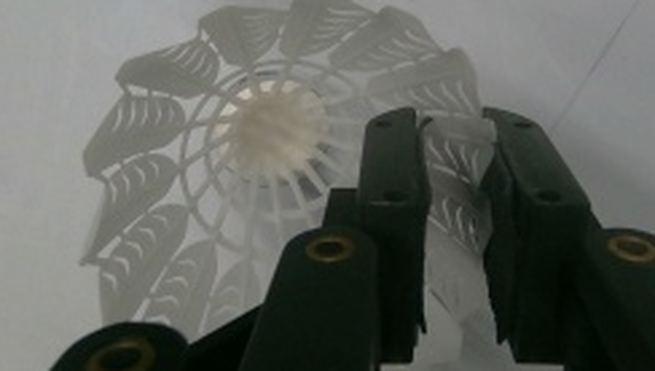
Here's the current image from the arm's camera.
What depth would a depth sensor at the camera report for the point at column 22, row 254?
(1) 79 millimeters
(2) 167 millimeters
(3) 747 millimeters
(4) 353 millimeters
2
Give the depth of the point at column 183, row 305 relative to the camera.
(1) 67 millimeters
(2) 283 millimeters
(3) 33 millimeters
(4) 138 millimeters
4
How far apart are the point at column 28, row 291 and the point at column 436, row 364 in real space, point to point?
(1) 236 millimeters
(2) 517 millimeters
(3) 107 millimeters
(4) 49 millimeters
3
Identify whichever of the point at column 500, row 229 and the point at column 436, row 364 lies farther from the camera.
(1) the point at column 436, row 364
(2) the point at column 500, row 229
1
